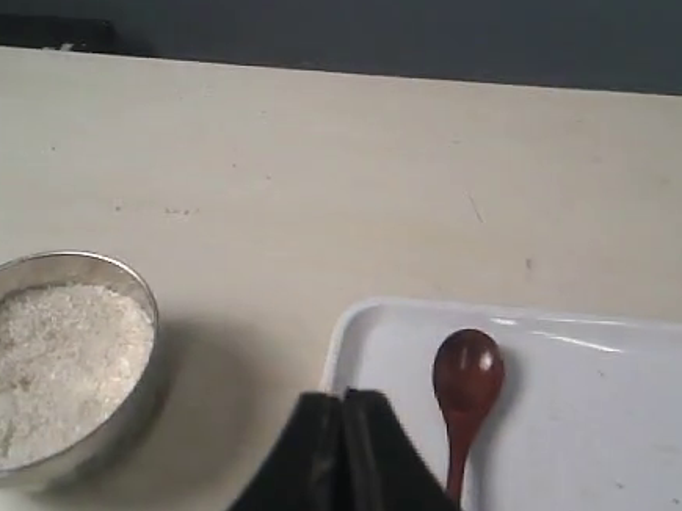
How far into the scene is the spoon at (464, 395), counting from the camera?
16.9 inches
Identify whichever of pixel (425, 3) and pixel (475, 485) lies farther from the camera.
Pixel (425, 3)
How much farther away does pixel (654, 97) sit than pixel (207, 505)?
6.9 inches
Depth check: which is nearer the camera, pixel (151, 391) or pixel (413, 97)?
Pixel (151, 391)
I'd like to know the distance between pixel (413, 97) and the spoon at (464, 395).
11.1 inches
